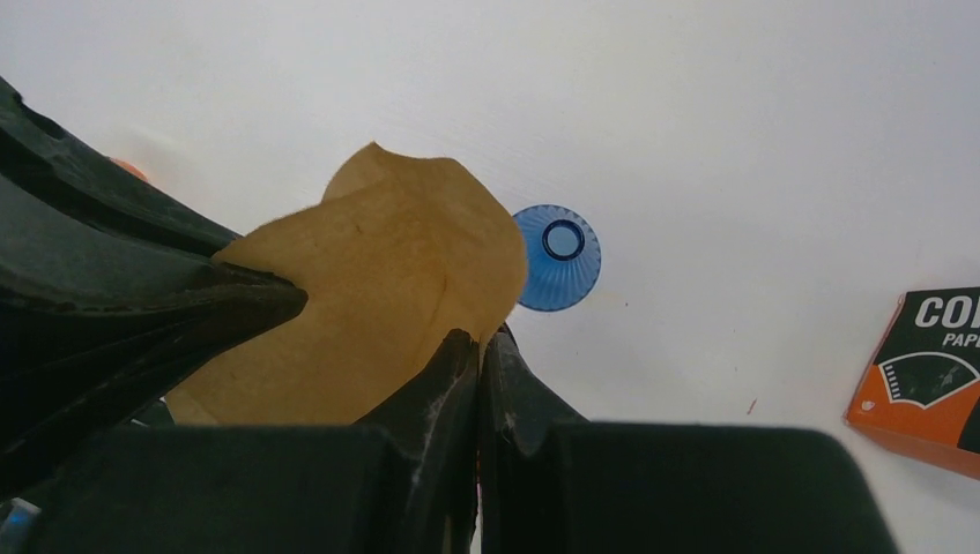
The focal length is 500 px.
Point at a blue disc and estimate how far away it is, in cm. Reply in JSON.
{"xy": [559, 236], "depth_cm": 36.8}
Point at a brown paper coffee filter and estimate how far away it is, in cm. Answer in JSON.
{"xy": [402, 254], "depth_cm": 13.7}
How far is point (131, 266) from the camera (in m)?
0.09
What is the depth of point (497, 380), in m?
0.10
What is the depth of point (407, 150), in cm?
45.1
